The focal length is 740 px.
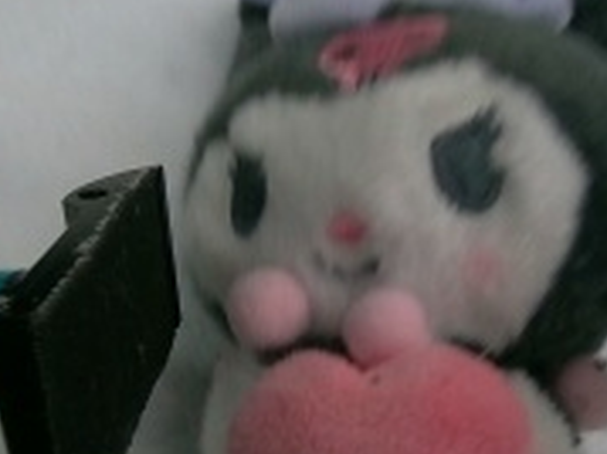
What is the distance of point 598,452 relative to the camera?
4.88 inches

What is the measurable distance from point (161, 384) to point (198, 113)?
0.183ft

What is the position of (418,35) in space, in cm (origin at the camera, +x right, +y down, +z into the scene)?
(1.4, -2.4, 9.1)

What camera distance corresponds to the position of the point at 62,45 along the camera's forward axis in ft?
0.50

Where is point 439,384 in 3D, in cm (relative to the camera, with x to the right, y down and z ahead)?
(1.4, 1.6, 7.2)

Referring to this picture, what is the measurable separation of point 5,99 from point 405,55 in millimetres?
86

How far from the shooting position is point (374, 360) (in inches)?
3.08

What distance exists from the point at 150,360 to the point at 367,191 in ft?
0.12

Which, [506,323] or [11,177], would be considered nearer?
[506,323]

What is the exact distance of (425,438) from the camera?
7.4 cm

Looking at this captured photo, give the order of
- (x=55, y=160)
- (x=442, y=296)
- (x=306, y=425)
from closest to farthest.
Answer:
(x=306, y=425) < (x=442, y=296) < (x=55, y=160)

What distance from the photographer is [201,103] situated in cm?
15.0

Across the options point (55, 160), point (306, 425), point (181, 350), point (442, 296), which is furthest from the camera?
point (55, 160)

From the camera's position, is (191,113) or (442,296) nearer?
(442,296)

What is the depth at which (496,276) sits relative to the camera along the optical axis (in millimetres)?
92

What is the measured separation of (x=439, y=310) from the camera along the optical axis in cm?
9.1

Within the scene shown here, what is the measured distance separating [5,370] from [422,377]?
40 mm

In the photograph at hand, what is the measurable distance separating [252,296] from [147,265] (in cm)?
2.2

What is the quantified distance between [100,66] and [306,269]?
0.09 meters

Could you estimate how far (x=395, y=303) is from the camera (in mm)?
88

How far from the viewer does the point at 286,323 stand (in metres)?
0.08

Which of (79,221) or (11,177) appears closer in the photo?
(79,221)

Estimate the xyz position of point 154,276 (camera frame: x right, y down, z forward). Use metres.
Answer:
(-0.020, 0.007, 0.101)
